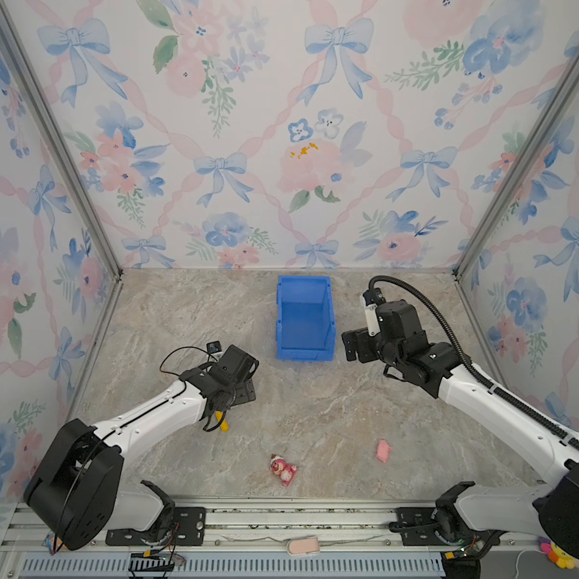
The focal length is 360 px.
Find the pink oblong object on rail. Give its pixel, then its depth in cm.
(303, 546), 71.3 cm
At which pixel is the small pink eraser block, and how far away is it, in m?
(383, 449), 0.837 m
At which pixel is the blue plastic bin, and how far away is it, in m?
(298, 298), 1.112 m
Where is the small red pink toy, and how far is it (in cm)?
(286, 472), 79.5 cm
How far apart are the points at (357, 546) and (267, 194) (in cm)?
89.2
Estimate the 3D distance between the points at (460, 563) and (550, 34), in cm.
110.0
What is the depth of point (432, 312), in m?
0.55
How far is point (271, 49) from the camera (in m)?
0.78
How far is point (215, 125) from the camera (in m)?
0.90
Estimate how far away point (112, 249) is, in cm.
118.9
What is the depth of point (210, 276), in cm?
121.3
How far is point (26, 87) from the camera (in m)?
0.79
